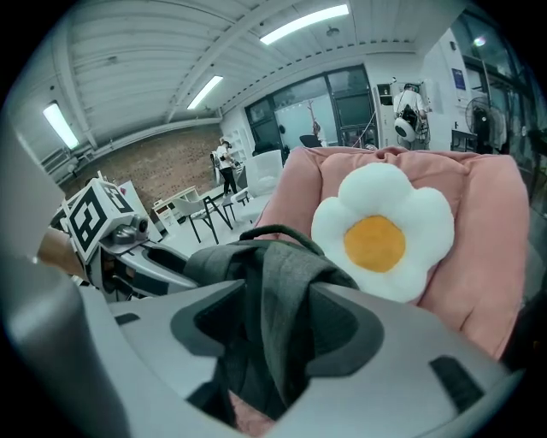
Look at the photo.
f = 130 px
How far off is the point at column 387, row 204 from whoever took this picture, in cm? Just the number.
20.3

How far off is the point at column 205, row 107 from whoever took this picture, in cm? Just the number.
278.4

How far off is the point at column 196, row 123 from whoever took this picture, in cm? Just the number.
301.0

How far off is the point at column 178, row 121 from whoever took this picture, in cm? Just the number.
257.5

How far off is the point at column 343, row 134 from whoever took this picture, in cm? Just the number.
275.5

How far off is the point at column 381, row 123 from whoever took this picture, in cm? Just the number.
173.6

